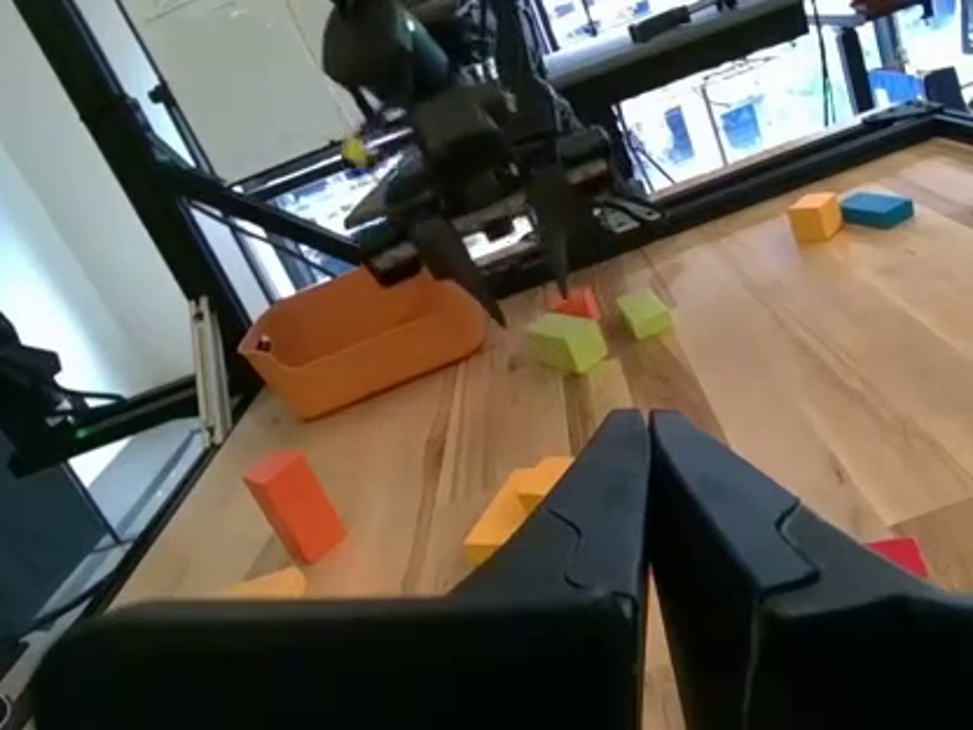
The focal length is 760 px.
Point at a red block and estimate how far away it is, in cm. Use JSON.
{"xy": [281, 483], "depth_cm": 43.3}
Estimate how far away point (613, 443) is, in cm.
9.3
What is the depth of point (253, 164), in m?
3.227
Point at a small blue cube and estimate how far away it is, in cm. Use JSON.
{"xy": [871, 211], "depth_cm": 60.1}
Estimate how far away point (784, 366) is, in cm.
46.4
